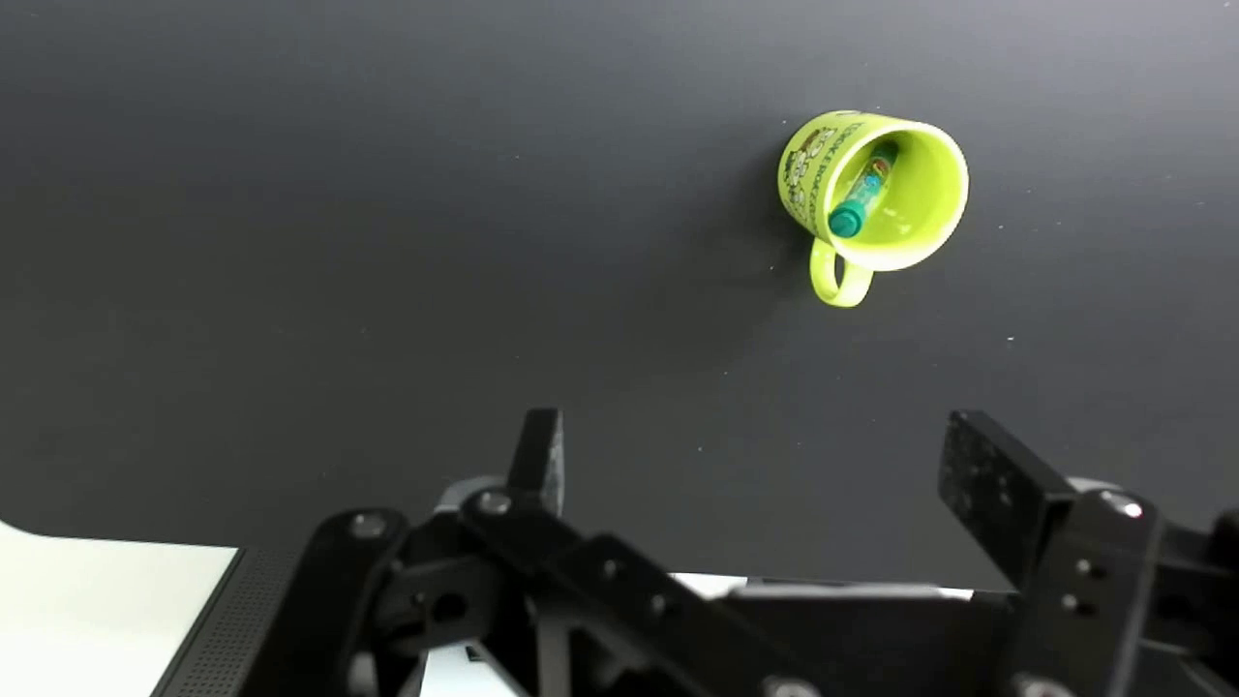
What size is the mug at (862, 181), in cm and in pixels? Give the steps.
Actual size ≈ 11.3 cm
Endpoints: (819, 116), (916, 262)
Size in the image = √((916 - 819)² + (262 - 116)²) = 175 px
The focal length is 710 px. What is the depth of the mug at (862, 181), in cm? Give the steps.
Distance from the camera = focal length · actual size / size in the image = 710 · 11.3 / 175 = 45.8 cm
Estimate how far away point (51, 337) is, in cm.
48.9
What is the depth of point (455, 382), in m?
0.532
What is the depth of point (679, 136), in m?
0.477
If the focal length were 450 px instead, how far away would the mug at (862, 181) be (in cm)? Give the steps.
Distance from the camera = focal length · actual size / size in the image = 450 · 11.3 / 175 = 29.1 cm
